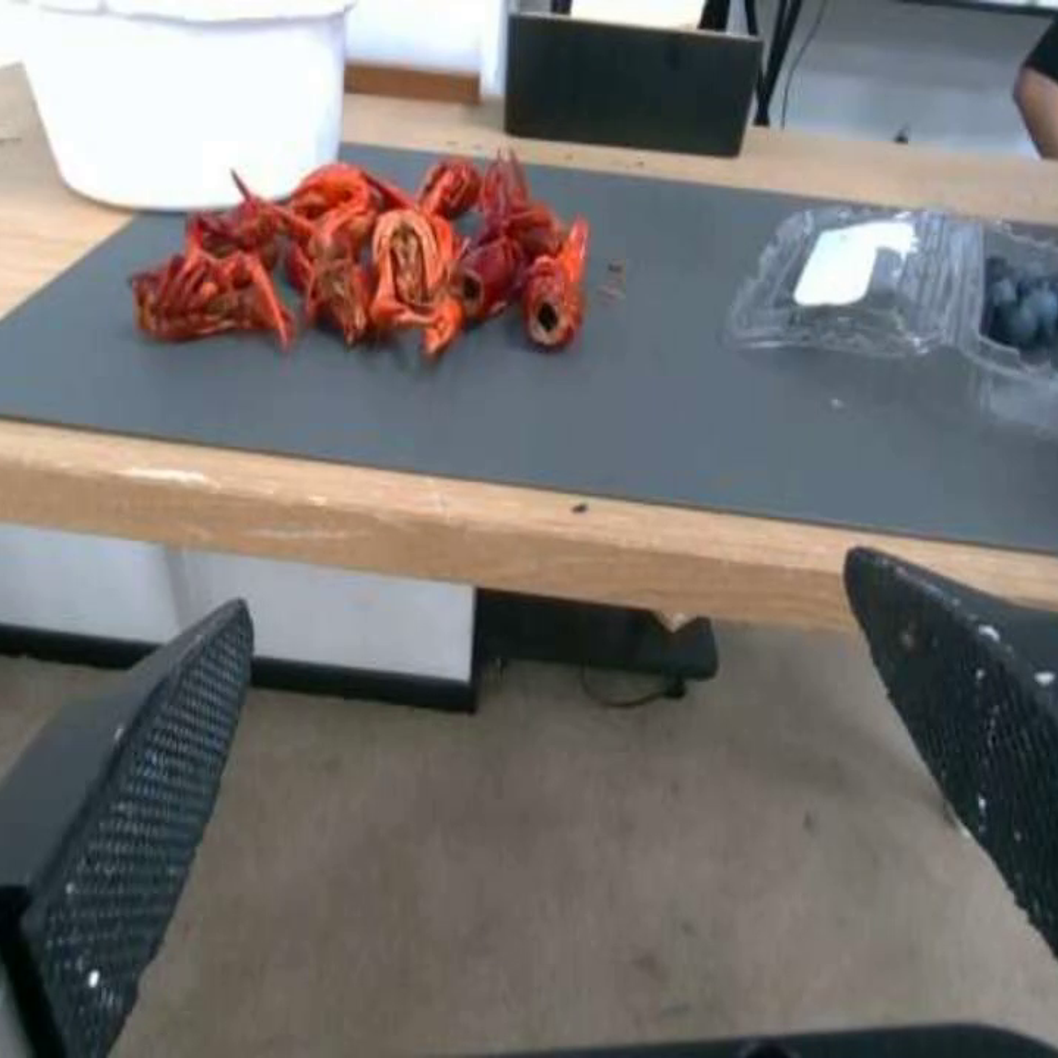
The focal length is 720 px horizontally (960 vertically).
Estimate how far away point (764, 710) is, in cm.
134.0
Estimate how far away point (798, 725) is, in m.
1.32
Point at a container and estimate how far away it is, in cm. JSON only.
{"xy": [163, 97], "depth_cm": 40.3}
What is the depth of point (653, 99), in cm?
66.1
